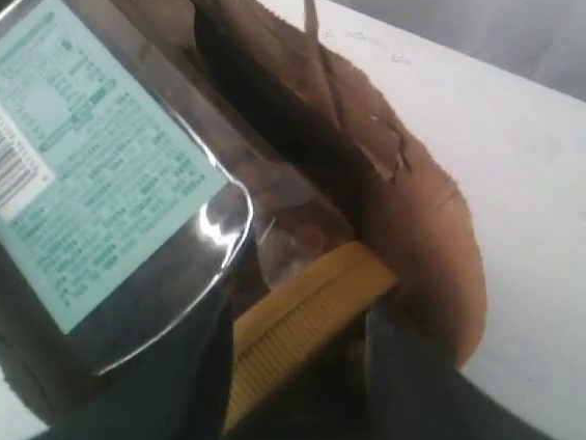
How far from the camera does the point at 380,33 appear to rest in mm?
514

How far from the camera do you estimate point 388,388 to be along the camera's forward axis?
0.330 ft

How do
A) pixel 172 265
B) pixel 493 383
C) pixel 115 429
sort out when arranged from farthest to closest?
pixel 493 383, pixel 172 265, pixel 115 429

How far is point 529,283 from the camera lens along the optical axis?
1.325ft

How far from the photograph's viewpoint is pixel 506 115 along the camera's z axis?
0.468m

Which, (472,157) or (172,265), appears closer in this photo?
(172,265)

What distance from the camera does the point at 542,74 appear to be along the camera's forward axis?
552 millimetres

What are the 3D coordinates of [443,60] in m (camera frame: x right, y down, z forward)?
(0.148, -0.156, 0.497)

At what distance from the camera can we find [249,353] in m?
0.127

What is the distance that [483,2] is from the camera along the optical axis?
540 mm

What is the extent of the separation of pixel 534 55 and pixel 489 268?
279mm

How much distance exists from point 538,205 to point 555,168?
1.65 inches

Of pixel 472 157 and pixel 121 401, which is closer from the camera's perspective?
pixel 121 401

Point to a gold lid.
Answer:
(304, 311)

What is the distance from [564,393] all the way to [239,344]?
33.3 cm

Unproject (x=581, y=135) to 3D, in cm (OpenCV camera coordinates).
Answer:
(25.9, -7.6, 45.7)

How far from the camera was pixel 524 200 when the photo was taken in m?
0.433

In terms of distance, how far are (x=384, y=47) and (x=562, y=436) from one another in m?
0.368
